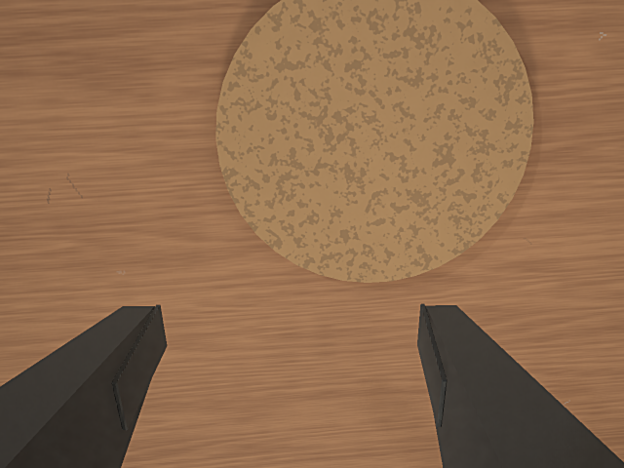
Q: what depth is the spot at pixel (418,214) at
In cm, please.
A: approx. 16.4 cm
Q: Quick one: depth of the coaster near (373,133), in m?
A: approx. 0.154 m
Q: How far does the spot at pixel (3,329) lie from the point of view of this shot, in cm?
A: approx. 18.7 cm
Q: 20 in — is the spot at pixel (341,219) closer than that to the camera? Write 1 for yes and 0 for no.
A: 1
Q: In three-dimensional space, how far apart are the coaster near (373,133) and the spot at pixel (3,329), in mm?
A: approx. 144 mm
